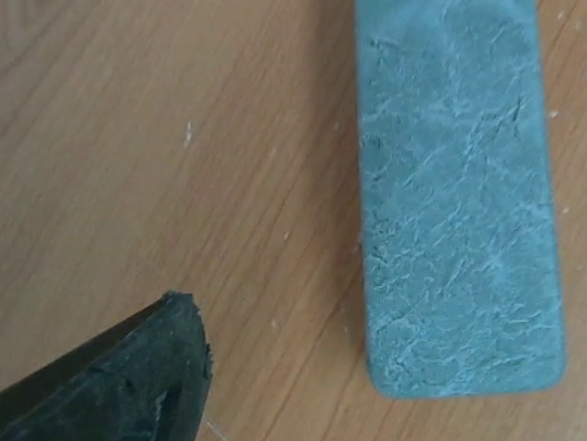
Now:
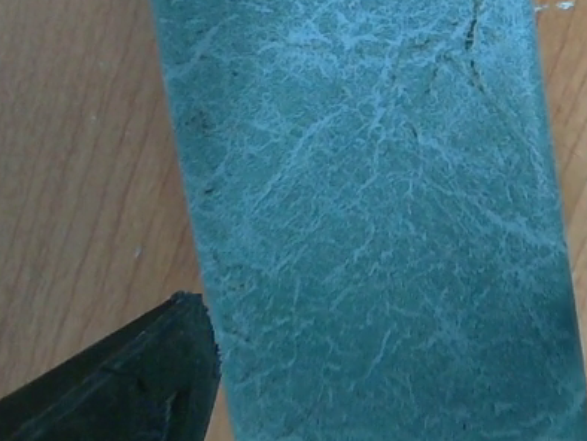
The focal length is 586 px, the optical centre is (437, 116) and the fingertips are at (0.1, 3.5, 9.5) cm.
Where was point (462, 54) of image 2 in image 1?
[511, 122]
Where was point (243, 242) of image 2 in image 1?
[391, 207]
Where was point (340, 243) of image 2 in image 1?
[442, 211]
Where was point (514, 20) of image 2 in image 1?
[536, 109]
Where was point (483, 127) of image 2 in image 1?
[518, 157]
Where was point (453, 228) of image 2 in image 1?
[501, 206]
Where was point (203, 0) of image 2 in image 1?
[387, 85]
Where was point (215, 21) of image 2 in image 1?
[392, 95]
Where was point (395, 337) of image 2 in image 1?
[466, 263]
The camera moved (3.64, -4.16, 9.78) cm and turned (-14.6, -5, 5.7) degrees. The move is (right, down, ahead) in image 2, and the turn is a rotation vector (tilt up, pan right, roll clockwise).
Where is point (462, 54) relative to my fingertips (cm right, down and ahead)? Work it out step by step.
Same point in image 1: (511, 122)
Lens distortion: small
Corrected for the turn = (511, 122) rotated by (14.6, 5, -5.7) degrees = (560, -42)
Parallax in x = 560 - 462 = 98 px
Pixels from centre = 560 - 437 = 123 px
Depth = (focal length × move right - pixels from centre × move ahead) / parallax = (586 × 3.64 - 123 × 9.78) / 98 = (2133.04 - 1202.94) / 98 = 930.1 / 98 = 9.5 cm
Right of the camera = (x - centre x) × depth / focal length = (462 - 437) × 9.5 / 586 = 0.4 cm
Down from the camera = (y - centre y) × depth / focal length = (54 - 116) × 9.5 / 586 = -1.0 cm
Offset = (right, down, depth) - fingertips = (0.4, -1.0, 9.5) - (0.1, 3.5, 9.5) = (0.3, -4.5, 0.0) cm
Between the fingers? no
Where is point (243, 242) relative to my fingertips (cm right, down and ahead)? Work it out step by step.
Same point in image 1: (391, 207)
Lens distortion: small
Corrected for the turn = (391, 207) rotated by (14.6, 5, -5.7) degrees = (444, 58)
Parallax in x = 444 - 243 = 201 px
Pixels from centre = 444 - 437 = 7 px
Depth = (focal length × move right - pixels from centre × move ahead) / parallax = (586 × 3.64 - 7 × 9.78) / 201 = (2133.04 - 68.46) / 201 = 2064.58 / 201 = 10.3 cm
Right of the camera = (x - centre x) × depth / focal length = (243 - 437) × 10.3 / 586 = -3.4 cm
Down from the camera = (y - centre y) × depth / focal length = (242 - 116) × 10.3 / 586 = 2.2 cm
Offset = (right, down, depth) - fingertips = (-3.4, 2.2, 10.3) - (0.1, 3.5, 9.5) = (-3.5, -1.3, 0.8) cm
Between the fingers? maybe
